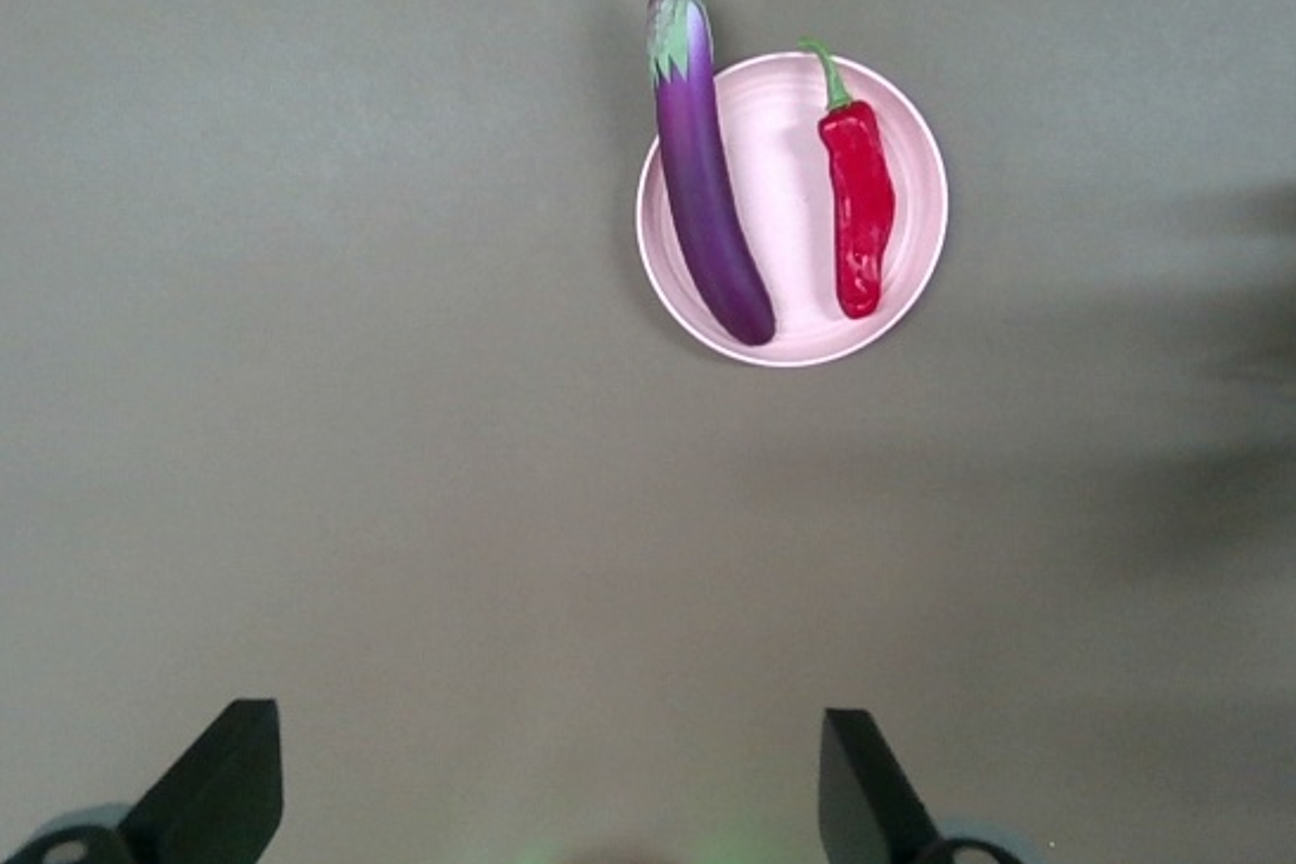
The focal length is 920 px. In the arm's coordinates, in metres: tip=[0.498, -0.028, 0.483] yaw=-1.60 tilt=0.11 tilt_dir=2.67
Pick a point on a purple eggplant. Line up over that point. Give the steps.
Purple eggplant: pixel (714, 249)
Spot straight below the gripper: (628, 372)
Gap right in the image ≈ 0.057 m
Gap up in the image ≈ 0.085 m
Image right, in the arm's axes = (cos(yaw), sin(yaw)) = (cos(-1.60), sin(-1.60)) = (-0.029, -1.000)
Image up, in the arm's axes = (-sin(yaw), cos(yaw)) = (1.000, -0.029)
Move = gap right · image right + gap up · image up = 0.057 · (-0.029, -1.000) + 0.085 · (1.000, -0.029) = (0.083, -0.059) m
Goal = tip + move = (0.498, -0.028) + (0.083, -0.059) = (0.581, -0.087) m
Length of the move = √(0.083² + (-0.059)²) = 0.102 m
Lined up already (within 0.02 m)? 0.102 ≥ 0.02, so no
